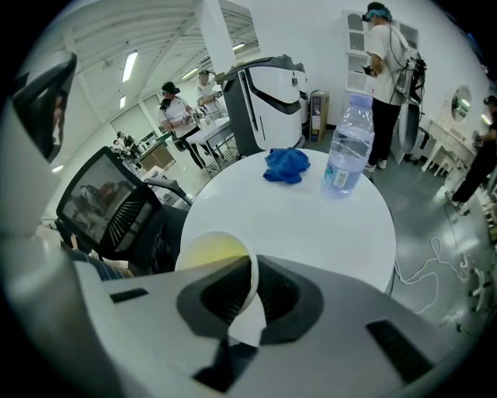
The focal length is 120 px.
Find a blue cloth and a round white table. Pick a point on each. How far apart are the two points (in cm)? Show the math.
Blue cloth: at (285, 165), depth ≈ 26.2 cm
Round white table: at (311, 226), depth ≈ 19.8 cm
Difference in the image plane ≈ 13.2 cm
Depth difference = 26.2 − 19.8 = 6.4 cm
Distance = √(difference in the image plane² + depth difference²) = √(13.2² + 6.4²) = 14.7 cm
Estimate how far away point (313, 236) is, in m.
0.186
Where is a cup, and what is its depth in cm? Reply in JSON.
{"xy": [211, 256], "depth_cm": 11.9}
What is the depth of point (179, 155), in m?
3.005
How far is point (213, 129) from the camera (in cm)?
126.7
